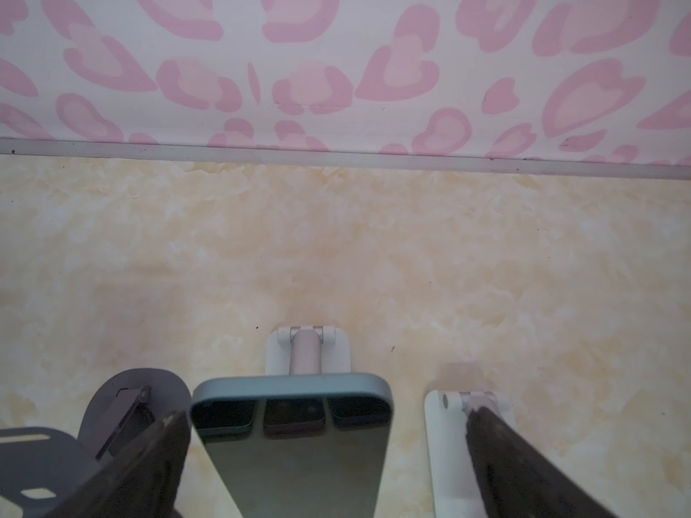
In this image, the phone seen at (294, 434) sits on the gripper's left.
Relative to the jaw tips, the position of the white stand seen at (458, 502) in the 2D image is lower.
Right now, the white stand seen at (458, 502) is 0.17 m from the gripper tips.
